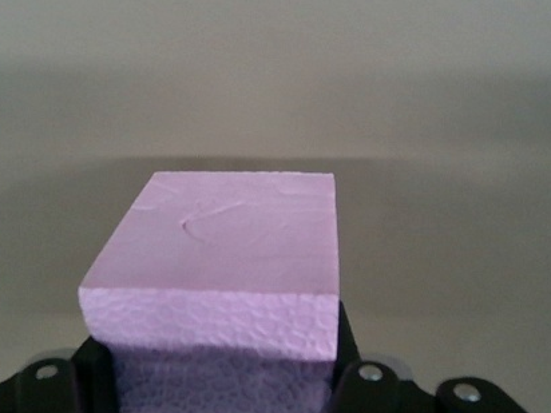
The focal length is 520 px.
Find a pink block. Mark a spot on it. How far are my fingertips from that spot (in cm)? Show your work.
Where the fingertips would meet: pixel (229, 340), depth: about 16.4 cm
Pink block: pixel (209, 293), depth: about 11.7 cm
Ahead = object depth - fingertip depth = 11.7 - 16.4 = -4.7 cm
Right of the fingertips: about -0.2 cm
Down from the fingertips: about -2.9 cm
Distance = sqrt(ahead^2 + right^2 + down^2) = sqrt((-4.7)^2 + (-0.2)^2 + (-2.9)^2) = 5.5 cm
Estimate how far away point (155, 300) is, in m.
0.12
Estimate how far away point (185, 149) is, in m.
0.22
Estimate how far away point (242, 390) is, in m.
0.13
